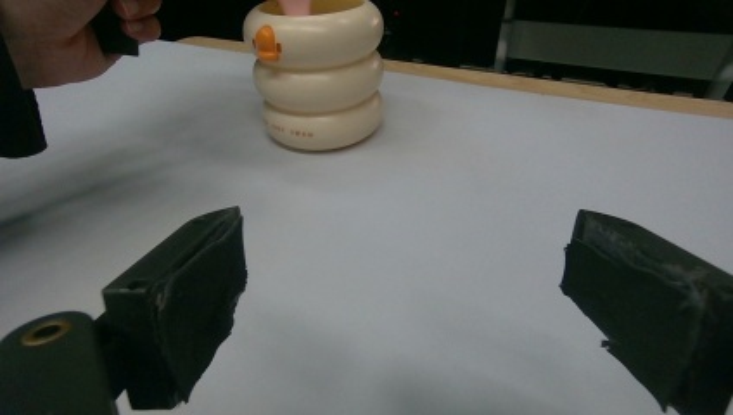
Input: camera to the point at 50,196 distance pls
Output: 26.7 cm
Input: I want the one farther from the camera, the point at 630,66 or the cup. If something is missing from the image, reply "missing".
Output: the point at 630,66
